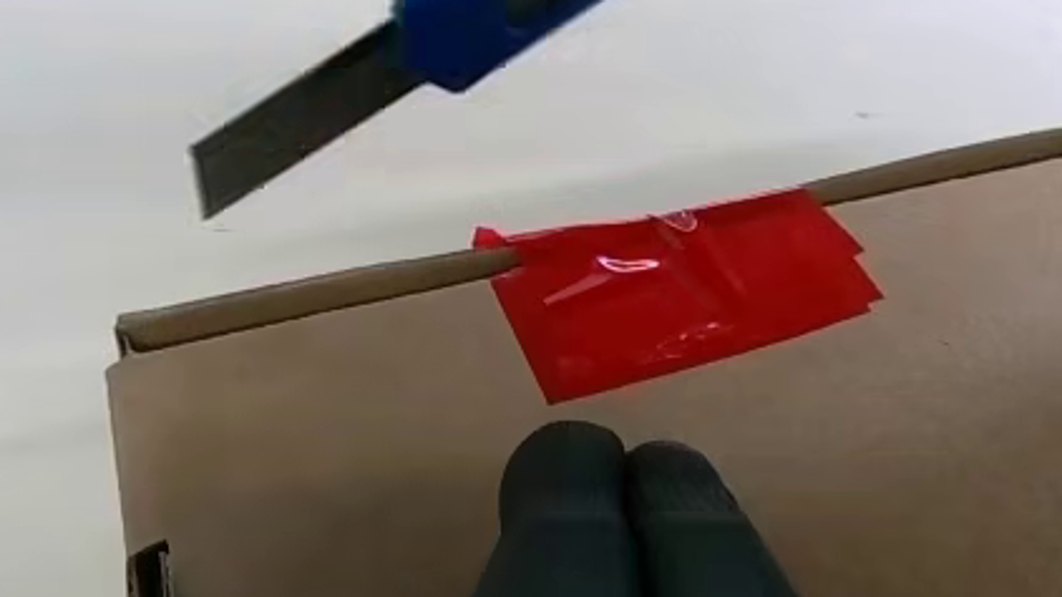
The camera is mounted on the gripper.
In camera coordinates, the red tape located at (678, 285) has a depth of 13.9 cm.
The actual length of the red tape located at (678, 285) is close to 5.2 cm.
